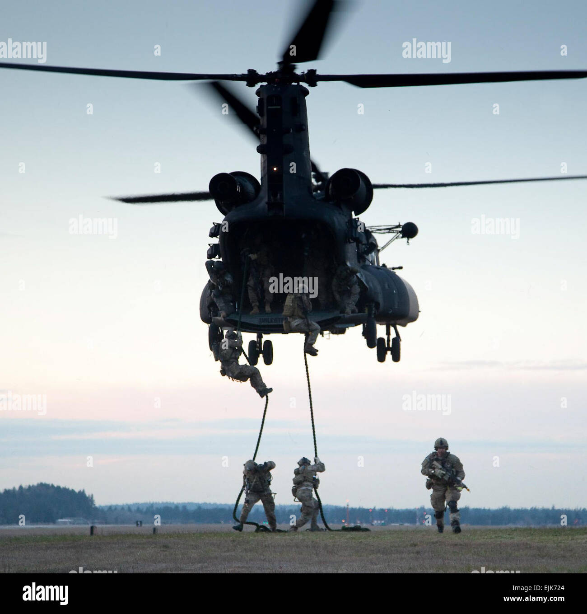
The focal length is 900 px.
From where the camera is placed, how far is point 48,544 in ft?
59.1

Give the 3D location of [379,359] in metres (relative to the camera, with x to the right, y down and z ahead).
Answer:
(2.32, 1.43, 24.39)

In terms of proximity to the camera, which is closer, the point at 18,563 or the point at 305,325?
the point at 18,563

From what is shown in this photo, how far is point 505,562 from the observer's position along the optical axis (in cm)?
1381

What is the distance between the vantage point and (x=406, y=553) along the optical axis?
15.1m

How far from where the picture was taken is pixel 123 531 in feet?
111

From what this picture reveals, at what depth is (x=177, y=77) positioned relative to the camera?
58.4ft

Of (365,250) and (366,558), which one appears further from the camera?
(365,250)

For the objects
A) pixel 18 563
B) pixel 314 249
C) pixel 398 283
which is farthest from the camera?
pixel 398 283

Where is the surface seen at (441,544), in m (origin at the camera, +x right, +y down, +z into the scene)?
(2.72, 4.34, 16.56)

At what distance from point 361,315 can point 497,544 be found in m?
7.17

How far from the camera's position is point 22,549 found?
1672 cm

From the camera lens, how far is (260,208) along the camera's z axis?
1955 cm

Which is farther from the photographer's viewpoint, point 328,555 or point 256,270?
point 256,270

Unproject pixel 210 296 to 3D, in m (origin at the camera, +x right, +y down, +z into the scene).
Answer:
(-1.96, -0.25, 21.39)

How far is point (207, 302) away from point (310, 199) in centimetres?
425

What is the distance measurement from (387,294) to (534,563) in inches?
431

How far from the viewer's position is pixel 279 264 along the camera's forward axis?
20.6 metres

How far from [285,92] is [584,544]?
1087cm

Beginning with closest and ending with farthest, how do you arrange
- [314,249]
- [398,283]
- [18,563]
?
[18,563] → [314,249] → [398,283]

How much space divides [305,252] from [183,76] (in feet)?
15.4

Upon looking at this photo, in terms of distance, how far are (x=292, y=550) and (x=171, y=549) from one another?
2242mm
